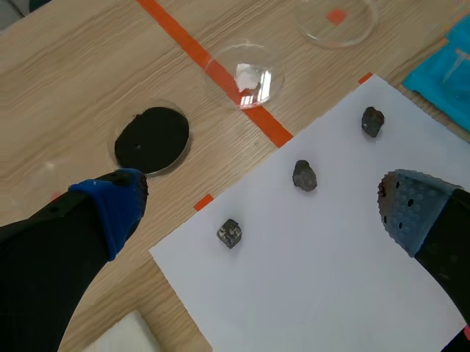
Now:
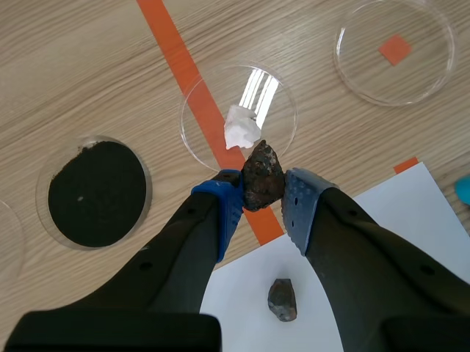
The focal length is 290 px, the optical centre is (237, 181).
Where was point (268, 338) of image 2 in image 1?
[301, 208]
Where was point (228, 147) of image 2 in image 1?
[240, 91]
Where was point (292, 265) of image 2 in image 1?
[306, 153]
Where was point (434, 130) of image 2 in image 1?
[377, 54]
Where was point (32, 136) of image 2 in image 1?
[97, 116]
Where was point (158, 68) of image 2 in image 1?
[181, 58]
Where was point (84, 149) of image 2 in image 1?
[137, 115]
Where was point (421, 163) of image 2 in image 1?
[375, 74]
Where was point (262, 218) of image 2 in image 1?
[274, 131]
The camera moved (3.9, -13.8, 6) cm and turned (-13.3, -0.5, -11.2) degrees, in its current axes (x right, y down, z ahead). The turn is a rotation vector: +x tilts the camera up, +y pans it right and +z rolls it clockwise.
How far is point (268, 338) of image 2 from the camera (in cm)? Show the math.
Same point in image 1: (301, 208)
Lens distortion: small
Corrected for the turn = (301, 208) rotated by (13.3, 0.5, 11.2) degrees = (304, 153)
Shift in y = 153 − 338 = -185 px
Pixels from centre = 153 − 181 = -28 px
Depth = (focal length × move down − pixels from centre × move ahead) / shift = (290 × (-13.8) − (-28) × 6) / (-185) = (-4002 − (-168)) / (-185) = -3834 / (-185) = 20.7 cm
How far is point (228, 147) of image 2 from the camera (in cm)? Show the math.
Same point in image 1: (240, 91)
Lens distortion: small
Corrected for the turn = (240, 91) rotated by (13.3, 0.5, 11.2) degrees = (269, 13)
Shift in y = 13 − 147 = -134 px
Pixels from centre = 13 − 181 = -168 px
Depth = (focal length × move down − pixels from centre × move ahead) / shift = (290 × (-13.8) − (-168) × 6) / (-134) = (-4002 − (-1008)) / (-134) = -2994 / (-134) = 22.3 cm
